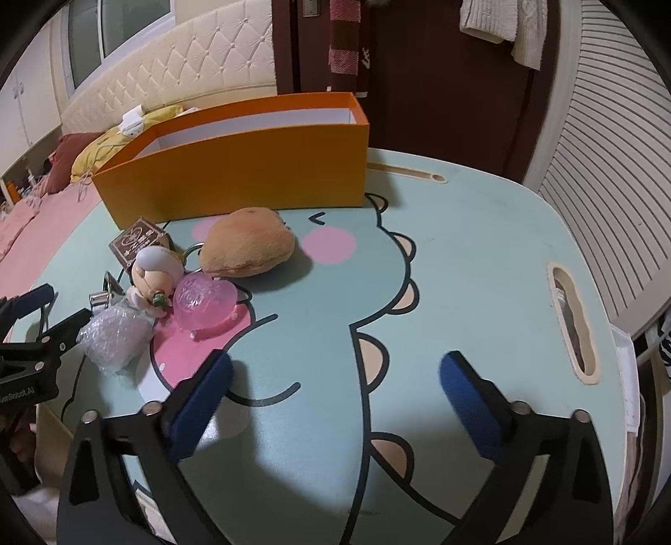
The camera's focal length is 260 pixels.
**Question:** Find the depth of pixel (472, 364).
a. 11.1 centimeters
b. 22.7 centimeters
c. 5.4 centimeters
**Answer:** a. 11.1 centimeters

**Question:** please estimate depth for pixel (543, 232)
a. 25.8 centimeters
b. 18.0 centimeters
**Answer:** b. 18.0 centimeters

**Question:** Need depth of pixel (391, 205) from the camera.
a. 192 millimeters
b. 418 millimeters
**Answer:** a. 192 millimeters

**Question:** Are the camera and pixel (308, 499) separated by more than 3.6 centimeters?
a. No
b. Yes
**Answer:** b. Yes

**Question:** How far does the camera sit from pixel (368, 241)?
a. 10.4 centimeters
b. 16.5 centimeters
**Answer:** b. 16.5 centimeters

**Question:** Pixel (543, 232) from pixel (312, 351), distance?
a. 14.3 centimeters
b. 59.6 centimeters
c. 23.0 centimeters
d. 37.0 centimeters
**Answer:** c. 23.0 centimeters

